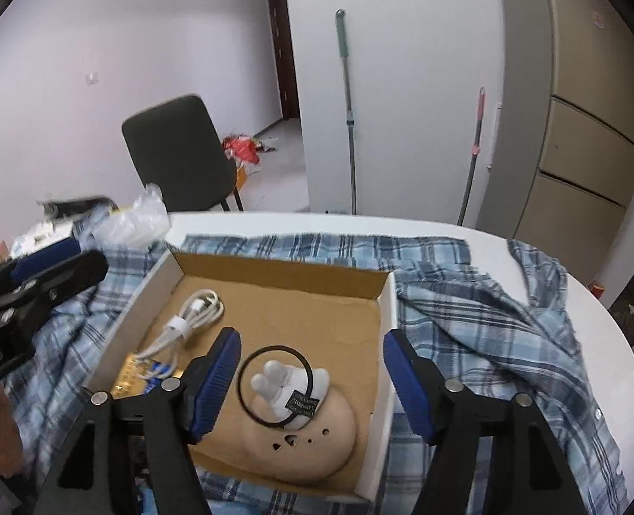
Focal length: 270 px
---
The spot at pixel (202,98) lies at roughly 2030 mm from the camera.
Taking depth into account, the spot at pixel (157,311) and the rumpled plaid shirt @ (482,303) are 331 mm apart.
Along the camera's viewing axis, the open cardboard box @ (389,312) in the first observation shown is 202 mm out.
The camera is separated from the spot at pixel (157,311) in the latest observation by 247 mm.
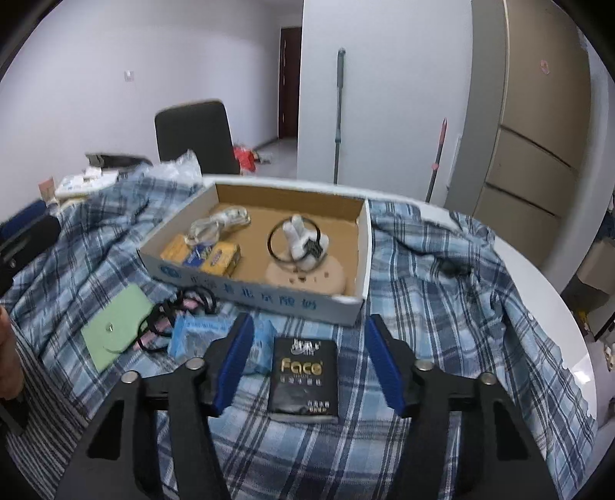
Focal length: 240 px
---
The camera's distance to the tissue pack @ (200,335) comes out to 155 mm.
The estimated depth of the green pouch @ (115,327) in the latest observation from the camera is 175 mm.
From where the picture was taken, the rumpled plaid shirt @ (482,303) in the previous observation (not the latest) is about 208 mm away.
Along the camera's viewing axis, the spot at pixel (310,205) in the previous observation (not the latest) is 1512 mm out.
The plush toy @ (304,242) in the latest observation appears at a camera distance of 233 mm.
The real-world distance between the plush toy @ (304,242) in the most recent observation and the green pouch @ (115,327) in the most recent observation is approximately 218 mm.
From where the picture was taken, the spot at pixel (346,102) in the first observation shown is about 1043 mm away.
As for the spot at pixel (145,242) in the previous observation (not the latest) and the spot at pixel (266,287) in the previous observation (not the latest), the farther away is the spot at pixel (145,242) in the previous observation (not the latest).
